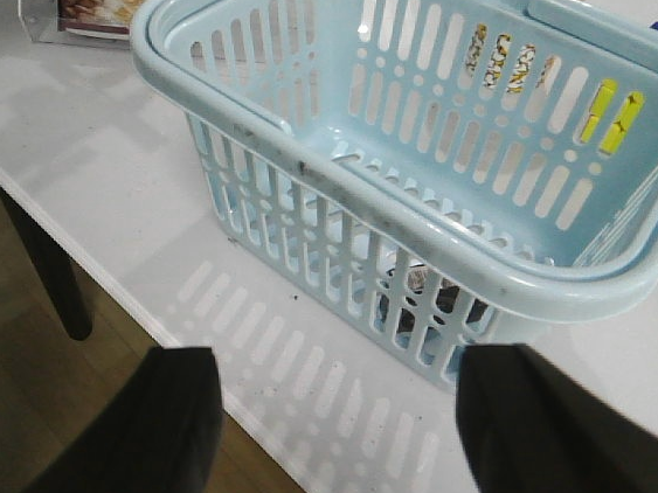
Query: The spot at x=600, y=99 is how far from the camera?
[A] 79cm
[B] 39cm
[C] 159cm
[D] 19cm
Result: B
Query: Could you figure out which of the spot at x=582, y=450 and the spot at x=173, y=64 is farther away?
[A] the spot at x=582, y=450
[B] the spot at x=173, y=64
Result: B
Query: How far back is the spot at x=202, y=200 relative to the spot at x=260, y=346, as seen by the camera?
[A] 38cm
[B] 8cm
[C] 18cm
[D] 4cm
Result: B
